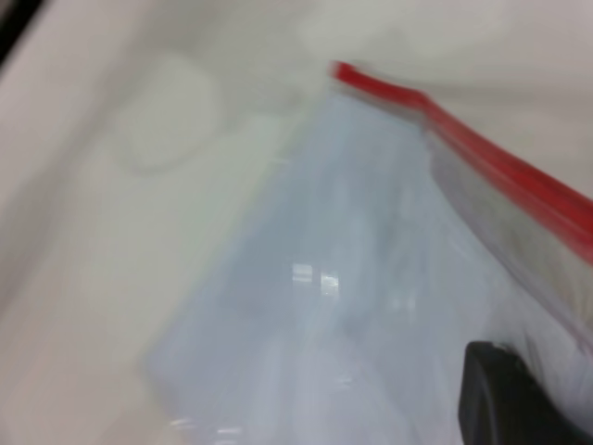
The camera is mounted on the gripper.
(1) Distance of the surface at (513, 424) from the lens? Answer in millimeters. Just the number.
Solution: 89
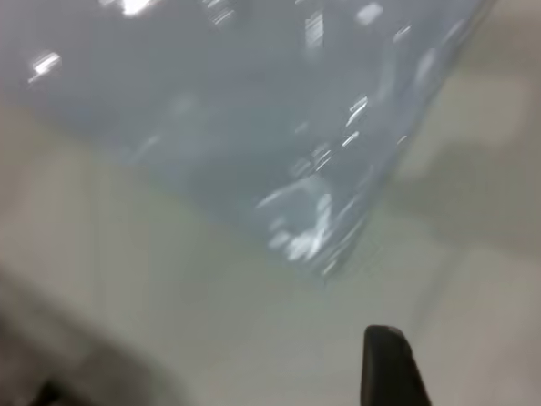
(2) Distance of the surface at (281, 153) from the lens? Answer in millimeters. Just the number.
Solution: 335
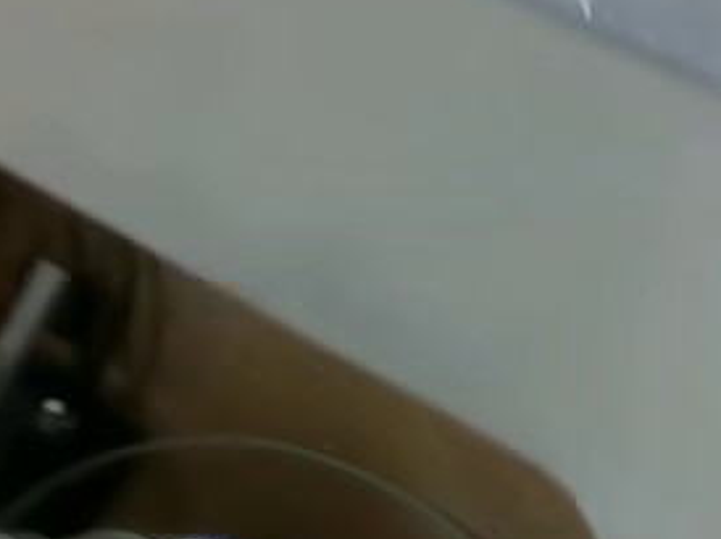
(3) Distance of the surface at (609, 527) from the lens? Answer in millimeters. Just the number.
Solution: 505
